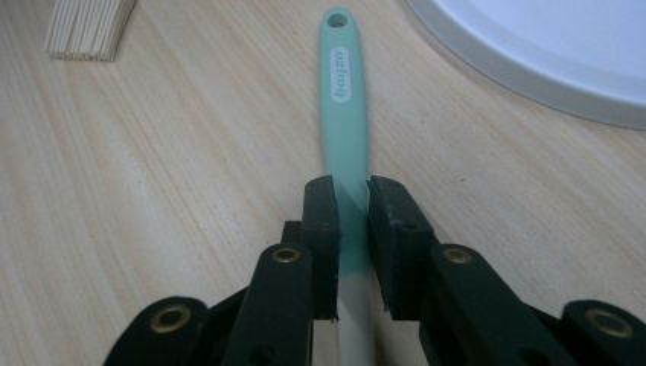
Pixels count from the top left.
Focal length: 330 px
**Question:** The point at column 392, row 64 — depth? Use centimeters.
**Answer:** Around 13.1 centimetres

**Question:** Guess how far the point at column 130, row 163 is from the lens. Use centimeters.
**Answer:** Around 12.8 centimetres

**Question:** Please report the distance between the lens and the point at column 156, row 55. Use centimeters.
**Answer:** Around 14.3 centimetres

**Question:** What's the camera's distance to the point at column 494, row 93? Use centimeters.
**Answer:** Around 12.4 centimetres

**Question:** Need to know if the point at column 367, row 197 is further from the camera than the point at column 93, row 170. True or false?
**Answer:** False

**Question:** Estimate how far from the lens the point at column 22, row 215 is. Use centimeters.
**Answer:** Around 12.5 centimetres

